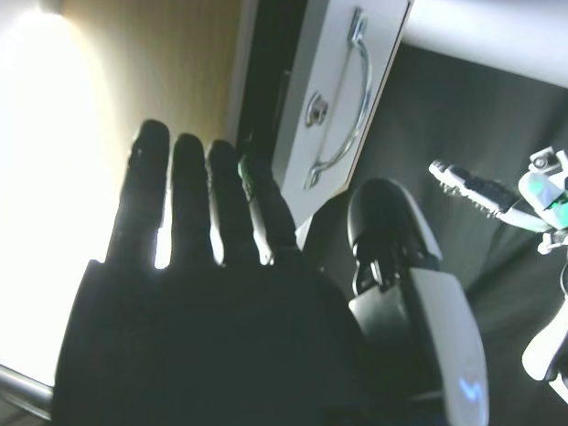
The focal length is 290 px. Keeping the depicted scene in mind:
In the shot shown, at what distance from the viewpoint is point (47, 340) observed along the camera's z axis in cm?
27.2

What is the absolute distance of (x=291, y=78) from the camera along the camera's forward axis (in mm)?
172

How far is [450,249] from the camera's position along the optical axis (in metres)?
0.91

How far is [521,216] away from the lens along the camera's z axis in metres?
0.40

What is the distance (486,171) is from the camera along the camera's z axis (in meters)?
0.81

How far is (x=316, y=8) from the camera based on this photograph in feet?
0.53

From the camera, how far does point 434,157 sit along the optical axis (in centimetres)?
86.6

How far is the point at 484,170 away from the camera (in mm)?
812

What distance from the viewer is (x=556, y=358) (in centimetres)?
48.4

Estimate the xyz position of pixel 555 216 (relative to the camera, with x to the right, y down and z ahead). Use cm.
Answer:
(37.7, 0.3, 38.0)

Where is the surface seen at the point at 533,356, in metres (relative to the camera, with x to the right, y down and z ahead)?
(0.474, 0.270, 0.504)
